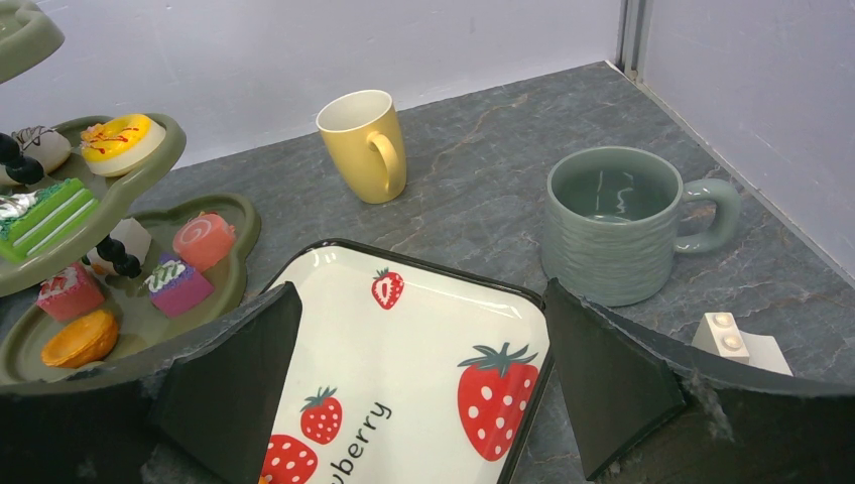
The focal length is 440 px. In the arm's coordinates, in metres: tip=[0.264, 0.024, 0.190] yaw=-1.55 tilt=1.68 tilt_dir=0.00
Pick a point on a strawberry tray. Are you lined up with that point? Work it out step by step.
Strawberry tray: at (419, 368)
Where the gripper would land if lowered straight down: (483, 469)
Gap right in the picture ≈ -0.041 m
Gap up in the picture ≈ 0.075 m
Picture right, in the arm's axes = (cos(yaw), sin(yaw)) = (cos(-1.55), sin(-1.55)) = (0.021, -1.000)
Picture up, in the arm's axes = (-sin(yaw), cos(yaw)) = (1.000, 0.021)
Move = gap right × picture right + gap up × picture up = -0.041 × (0.021, -1.000) + 0.075 × (1.000, 0.021) = (0.074, 0.043) m
Target = tip + move = (0.264, 0.024) + (0.074, 0.043) = (0.338, 0.067) m
Length of the move = √(0.074² + 0.043²) = 0.086 m
Lined up (within 0.02 m)? 0.086 ≥ 0.02, so no
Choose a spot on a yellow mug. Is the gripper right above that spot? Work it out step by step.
Yellow mug: at (381, 160)
Where the gripper would land if lowered straight down: (483, 469)
Gap right in the picture ≈ -0.068 m
Gap up in the picture ≈ 0.273 m
Picture right, in the arm's axes = (cos(yaw), sin(yaw)) = (cos(-1.55), sin(-1.55)) = (0.021, -1.000)
Picture up, in the arm's axes = (-sin(yaw), cos(yaw)) = (1.000, 0.021)
Move = gap right × picture right + gap up × picture up = -0.068 × (0.021, -1.000) + 0.273 × (1.000, 0.021) = (0.272, 0.074) m
Target = tip + move = (0.264, 0.024) + (0.272, 0.074) = (0.536, 0.098) m
Length of the move = √(0.272² + 0.074²) = 0.282 m
Lined up (within 0.02 m)? 0.282 ≥ 0.02, so no
